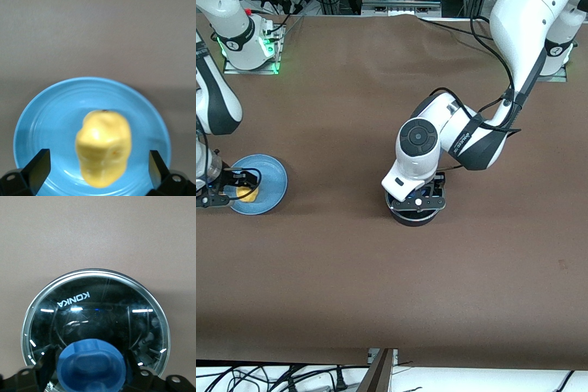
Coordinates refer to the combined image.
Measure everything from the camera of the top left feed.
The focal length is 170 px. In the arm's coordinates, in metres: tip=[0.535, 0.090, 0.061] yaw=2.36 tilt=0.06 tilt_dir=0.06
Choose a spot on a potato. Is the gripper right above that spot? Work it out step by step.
Potato: at (103, 145)
Spot straight below the gripper: (102, 148)
Error right in the picture ~ 0.001 m
Error up in the picture ~ 0.003 m
Picture right, in the arm's axes = (cos(yaw), sin(yaw)) = (cos(2.36), sin(2.36)) = (-0.710, 0.704)
Picture up, in the arm's axes = (-sin(yaw), cos(yaw)) = (-0.704, -0.710)
Move = error right * picture right + error up * picture up = 0.001 * (-0.710, 0.704) + 0.003 * (-0.704, -0.710) = (-0.003, -0.001) m
Target = tip + move = (0.535, 0.090) + (-0.003, -0.001) = (0.532, 0.089) m
Length of the move = sqrt((-0.003)**2 + (-0.001)**2) = 0.003 m
Lined up (within 0.02 m)? 0.003 < 0.02, so yes
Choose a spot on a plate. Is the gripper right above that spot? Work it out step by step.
Plate: at (46, 118)
Spot straight below the gripper: (102, 148)
Error right in the picture ~ -0.077 m
Error up in the picture ~ 0.018 m
Picture right, in the arm's axes = (cos(yaw), sin(yaw)) = (cos(2.36), sin(2.36)) = (-0.710, 0.704)
Picture up, in the arm's axes = (-sin(yaw), cos(yaw)) = (-0.704, -0.710)
Move = error right * picture right + error up * picture up = -0.077 * (-0.710, 0.704) + 0.018 * (-0.704, -0.710) = (0.042, -0.067) m
Target = tip + move = (0.535, 0.090) + (0.042, -0.067) = (0.577, 0.023) m
Length of the move = sqrt(0.042**2 + (-0.067)**2) = 0.079 m
Lined up (within 0.02 m)? 0.079 >= 0.02, so no
